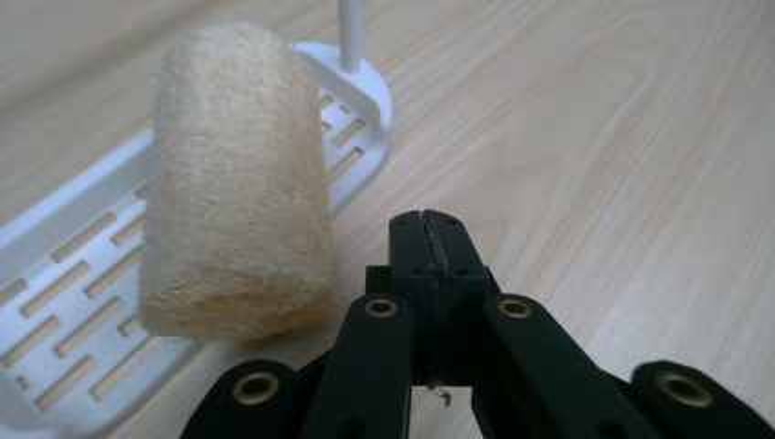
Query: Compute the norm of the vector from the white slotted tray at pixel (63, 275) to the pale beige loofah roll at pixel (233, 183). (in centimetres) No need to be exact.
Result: 8 centimetres
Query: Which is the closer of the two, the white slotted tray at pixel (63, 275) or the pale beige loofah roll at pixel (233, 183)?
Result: the pale beige loofah roll
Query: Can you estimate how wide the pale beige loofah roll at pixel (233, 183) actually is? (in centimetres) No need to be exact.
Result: 4 centimetres
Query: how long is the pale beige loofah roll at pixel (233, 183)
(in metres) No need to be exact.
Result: 0.09 metres
